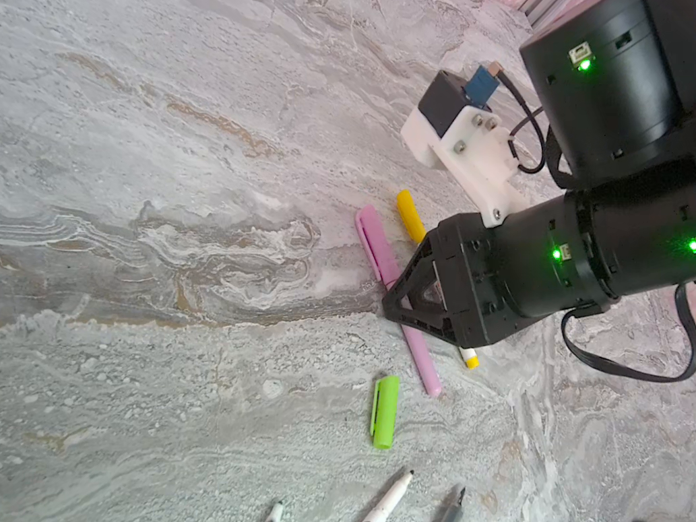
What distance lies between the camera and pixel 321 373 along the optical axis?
0.281m

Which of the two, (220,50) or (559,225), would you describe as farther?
(220,50)

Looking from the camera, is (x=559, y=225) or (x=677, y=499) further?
(x=677, y=499)

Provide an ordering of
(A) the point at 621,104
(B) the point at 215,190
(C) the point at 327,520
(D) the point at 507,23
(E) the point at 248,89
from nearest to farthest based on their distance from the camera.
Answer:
1. (A) the point at 621,104
2. (C) the point at 327,520
3. (B) the point at 215,190
4. (E) the point at 248,89
5. (D) the point at 507,23

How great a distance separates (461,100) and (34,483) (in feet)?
0.828

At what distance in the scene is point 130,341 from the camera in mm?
246

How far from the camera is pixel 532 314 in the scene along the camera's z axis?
0.756ft

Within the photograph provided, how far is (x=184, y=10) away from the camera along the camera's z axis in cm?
35.5

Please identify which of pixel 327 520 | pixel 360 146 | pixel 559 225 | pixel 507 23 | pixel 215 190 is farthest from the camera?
pixel 507 23

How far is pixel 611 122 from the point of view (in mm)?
159

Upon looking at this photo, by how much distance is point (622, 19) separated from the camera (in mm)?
146

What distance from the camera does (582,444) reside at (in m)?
0.359

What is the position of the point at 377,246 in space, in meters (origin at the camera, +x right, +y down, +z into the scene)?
(0.024, -0.009, 0.332)

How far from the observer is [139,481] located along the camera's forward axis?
222mm

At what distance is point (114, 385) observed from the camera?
23.5cm

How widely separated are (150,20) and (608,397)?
0.472 metres

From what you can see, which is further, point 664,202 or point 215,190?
point 215,190

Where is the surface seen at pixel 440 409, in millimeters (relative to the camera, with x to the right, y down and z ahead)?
(66, 98, 309)

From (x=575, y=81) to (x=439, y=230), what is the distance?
97mm

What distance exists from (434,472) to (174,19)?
1.083 ft

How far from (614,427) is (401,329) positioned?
251 mm

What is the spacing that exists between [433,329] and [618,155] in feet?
0.489

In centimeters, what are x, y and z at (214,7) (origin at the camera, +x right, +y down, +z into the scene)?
(-9.0, -17.0, 37.0)
